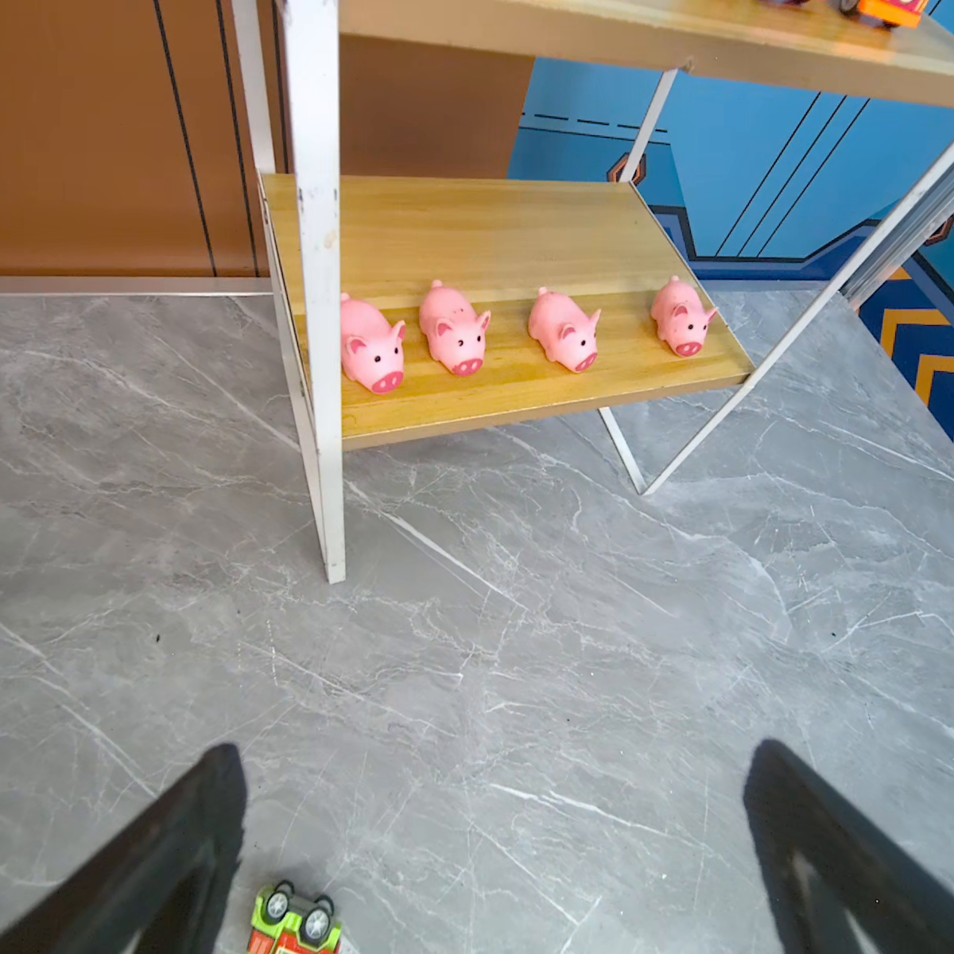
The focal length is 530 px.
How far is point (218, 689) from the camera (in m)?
0.34
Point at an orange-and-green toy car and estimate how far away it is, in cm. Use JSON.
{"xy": [294, 925], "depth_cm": 27.1}
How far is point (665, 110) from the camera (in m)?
0.52
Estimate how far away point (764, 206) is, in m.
0.66
